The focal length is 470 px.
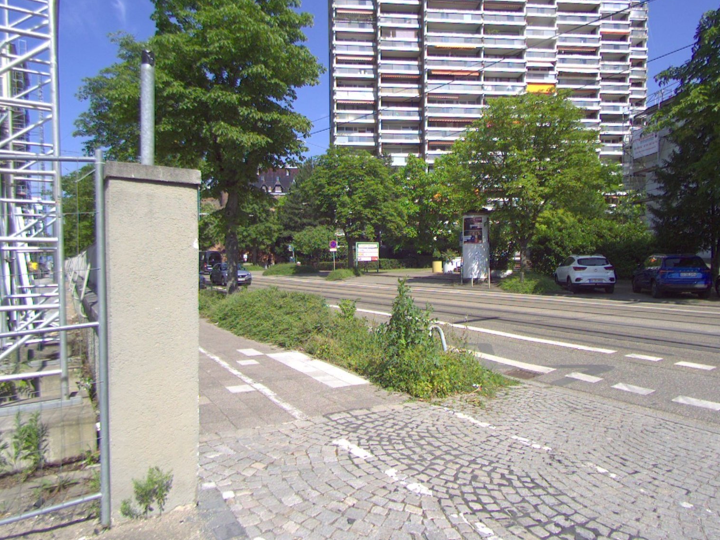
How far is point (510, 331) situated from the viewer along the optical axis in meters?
9.76

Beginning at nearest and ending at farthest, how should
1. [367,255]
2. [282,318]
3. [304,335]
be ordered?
[304,335] < [282,318] < [367,255]

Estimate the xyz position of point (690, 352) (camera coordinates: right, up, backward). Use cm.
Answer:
(533, -128, -757)

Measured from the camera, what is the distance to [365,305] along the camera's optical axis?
15.1 metres

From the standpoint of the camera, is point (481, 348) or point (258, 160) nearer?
point (481, 348)

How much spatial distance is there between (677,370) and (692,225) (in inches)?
728

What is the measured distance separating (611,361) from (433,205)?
40.9 m

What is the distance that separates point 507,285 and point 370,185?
58.4 feet

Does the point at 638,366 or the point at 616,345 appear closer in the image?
the point at 638,366

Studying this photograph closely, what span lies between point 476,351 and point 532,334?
5.83ft

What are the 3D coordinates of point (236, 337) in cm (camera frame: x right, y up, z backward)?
(-240, -125, -912)

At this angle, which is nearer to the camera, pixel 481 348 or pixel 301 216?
pixel 481 348

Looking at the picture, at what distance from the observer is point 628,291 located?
18.8 metres

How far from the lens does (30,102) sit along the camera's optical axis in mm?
3521

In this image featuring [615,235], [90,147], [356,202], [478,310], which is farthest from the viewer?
[356,202]

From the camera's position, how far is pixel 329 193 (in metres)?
38.2

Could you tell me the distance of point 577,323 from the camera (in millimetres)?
10412

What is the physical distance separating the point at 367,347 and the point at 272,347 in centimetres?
175

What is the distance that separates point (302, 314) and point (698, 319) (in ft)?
30.0

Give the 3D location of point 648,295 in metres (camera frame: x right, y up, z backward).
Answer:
(10.54, -0.89, -17.20)

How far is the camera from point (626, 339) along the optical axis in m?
8.70

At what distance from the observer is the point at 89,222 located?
2.57 metres

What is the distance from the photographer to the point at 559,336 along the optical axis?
30.0 feet
